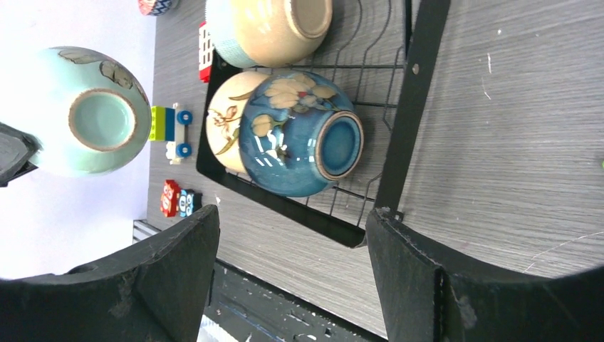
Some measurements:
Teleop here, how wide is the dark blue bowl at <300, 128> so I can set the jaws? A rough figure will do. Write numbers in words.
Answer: Eleven centimetres.
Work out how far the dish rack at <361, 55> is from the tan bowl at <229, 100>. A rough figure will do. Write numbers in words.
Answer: Fifteen centimetres.
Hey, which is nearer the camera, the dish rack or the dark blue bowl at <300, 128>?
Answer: The dark blue bowl.
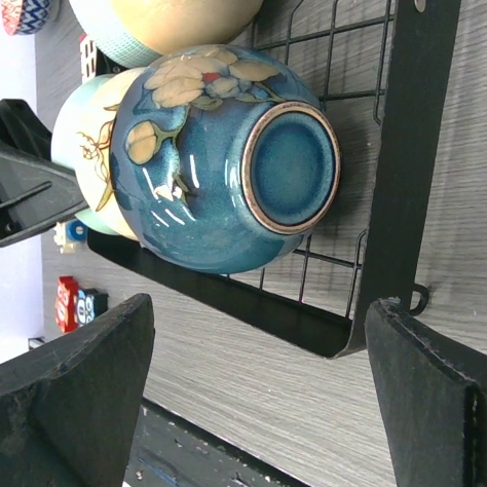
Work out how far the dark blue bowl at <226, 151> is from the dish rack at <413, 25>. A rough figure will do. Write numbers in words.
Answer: Nine centimetres.
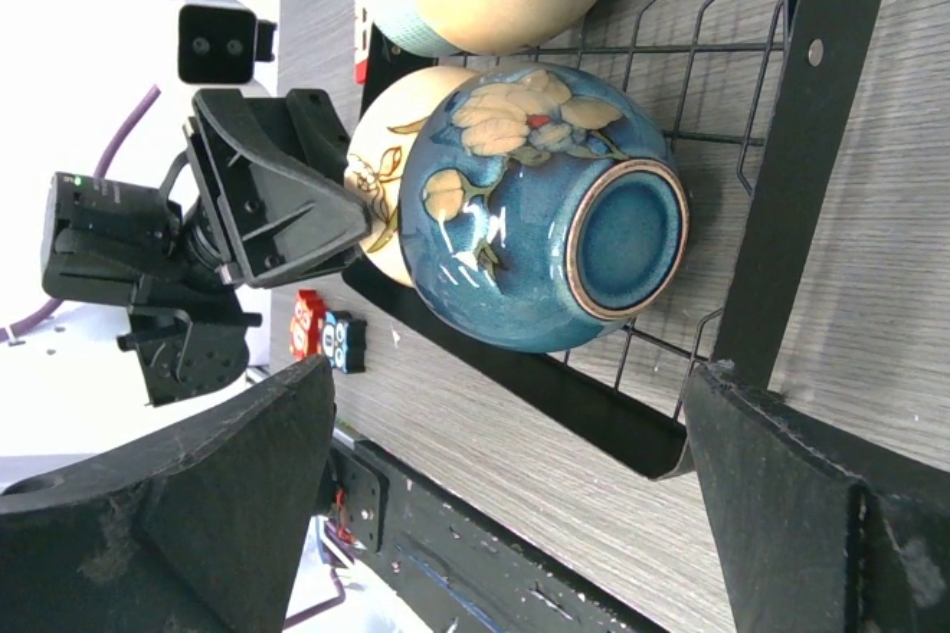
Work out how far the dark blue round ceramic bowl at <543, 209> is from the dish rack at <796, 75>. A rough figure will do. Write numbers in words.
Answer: Nine centimetres.
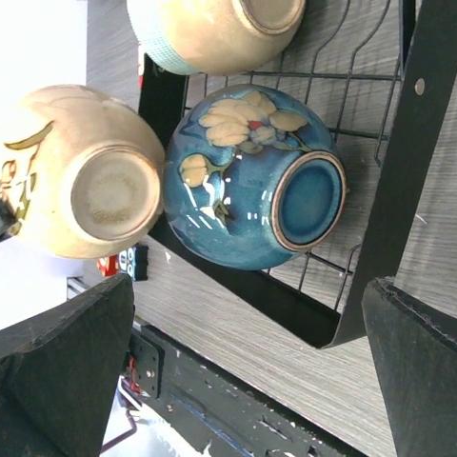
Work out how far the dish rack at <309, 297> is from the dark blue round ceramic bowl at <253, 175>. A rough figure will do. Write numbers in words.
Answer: Twelve centimetres.
